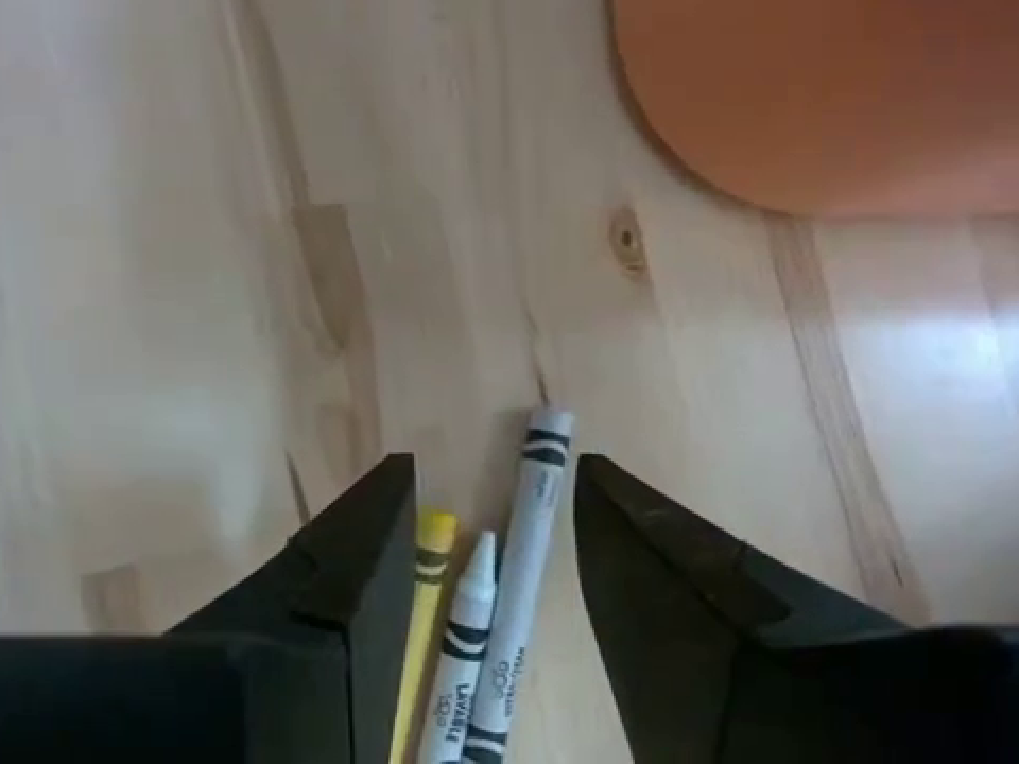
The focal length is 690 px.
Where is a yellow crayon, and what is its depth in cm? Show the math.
Position in the image: (436, 529)
Edge pixels: (414, 718), (438, 511)
Size in the image = √((438 − 414)² + (718 − 511)²) = 208 px
Physical size ≈ 4.1 cm
Depth = focal length × physical size / size in the image = 690 × 4.1 / 208 = 13.6 cm
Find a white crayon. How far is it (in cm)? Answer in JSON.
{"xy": [555, 423], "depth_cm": 14.4}
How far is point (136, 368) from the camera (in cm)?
13.7
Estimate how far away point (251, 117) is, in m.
0.145
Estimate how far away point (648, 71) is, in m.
0.142
